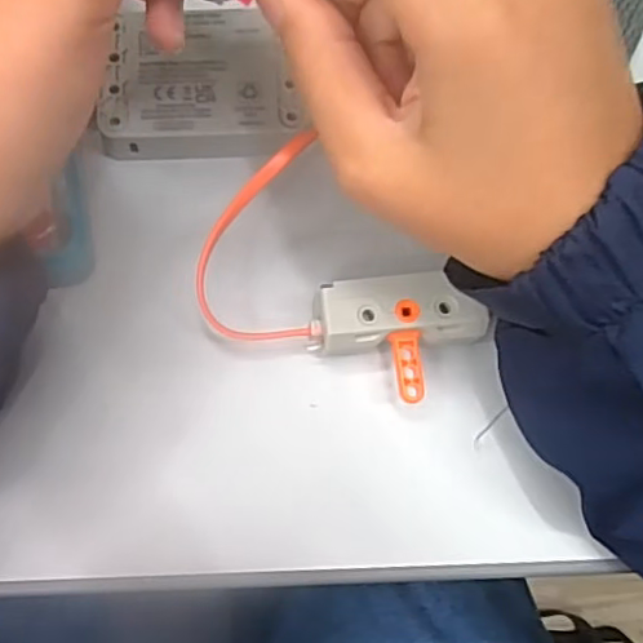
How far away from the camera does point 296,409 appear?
256mm

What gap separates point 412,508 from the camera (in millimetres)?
254

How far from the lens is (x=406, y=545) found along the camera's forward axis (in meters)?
0.251

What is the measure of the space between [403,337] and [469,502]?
62 mm

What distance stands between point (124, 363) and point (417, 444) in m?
0.107

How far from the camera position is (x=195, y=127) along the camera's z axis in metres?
0.258

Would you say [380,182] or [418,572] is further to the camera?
[418,572]

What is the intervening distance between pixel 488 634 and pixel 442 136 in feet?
1.002

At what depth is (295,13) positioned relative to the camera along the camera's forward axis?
19.6cm

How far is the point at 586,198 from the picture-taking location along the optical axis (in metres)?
0.181

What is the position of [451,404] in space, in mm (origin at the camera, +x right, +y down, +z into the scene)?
(44, 30, 264)

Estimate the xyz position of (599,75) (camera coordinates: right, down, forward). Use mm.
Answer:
(61, -55, 176)

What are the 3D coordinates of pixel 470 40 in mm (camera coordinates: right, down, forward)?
(30, -58, 160)

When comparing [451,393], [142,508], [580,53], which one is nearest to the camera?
[580,53]

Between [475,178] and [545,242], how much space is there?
0.023 m

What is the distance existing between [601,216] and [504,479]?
4.50 inches

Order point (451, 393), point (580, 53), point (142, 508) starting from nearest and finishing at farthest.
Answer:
point (580, 53) < point (142, 508) < point (451, 393)

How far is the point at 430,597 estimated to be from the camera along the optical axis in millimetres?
385

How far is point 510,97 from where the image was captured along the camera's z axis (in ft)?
0.544

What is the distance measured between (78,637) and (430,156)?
1.047ft

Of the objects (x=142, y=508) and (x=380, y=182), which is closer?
(x=380, y=182)

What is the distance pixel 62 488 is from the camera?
9.25 inches
